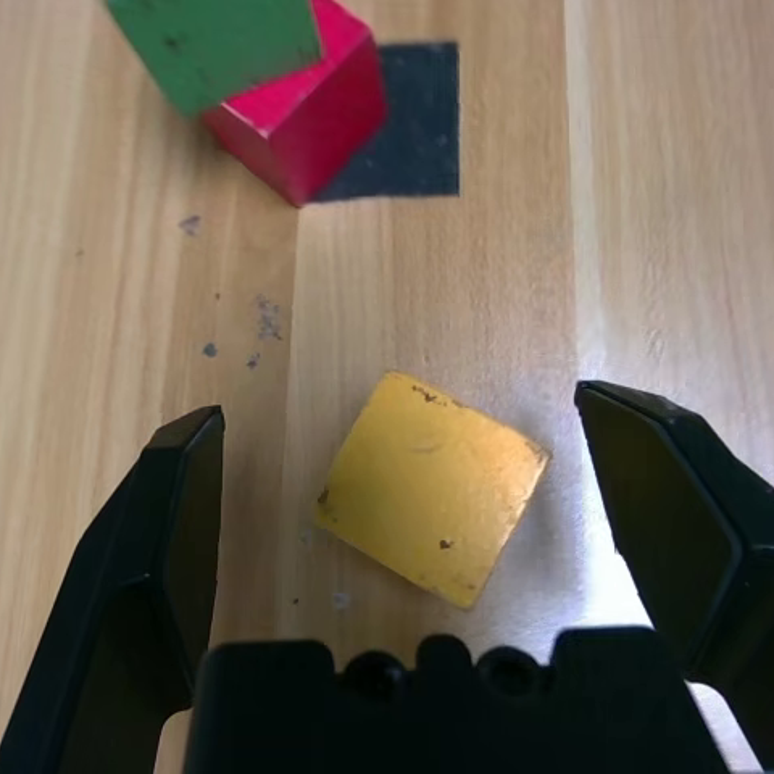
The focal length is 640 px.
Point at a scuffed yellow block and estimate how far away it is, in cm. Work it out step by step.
Position in the image: (432, 482)
Edge pixels: (387, 565), (469, 408)
Span in the image = sqrt((469 - 387)**2 + (565 - 408)**2) = 177 px
Real span ~ 3.7 cm
Distance from the camera = focal length * real span / span in the image = 640 * 3.7 / 177 = 13.4 cm
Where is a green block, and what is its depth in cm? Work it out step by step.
Position in the image: (207, 49)
Edge pixels: (141, 57), (320, 57)
Span in the image = 320 - 141 = 179 px
Real span ~ 4.2 cm
Distance from the camera = focal length * real span / span in the image = 640 * 4.2 / 179 = 15.0 cm
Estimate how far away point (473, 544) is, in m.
0.13
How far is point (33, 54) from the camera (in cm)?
22.4
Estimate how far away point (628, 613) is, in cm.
15.3
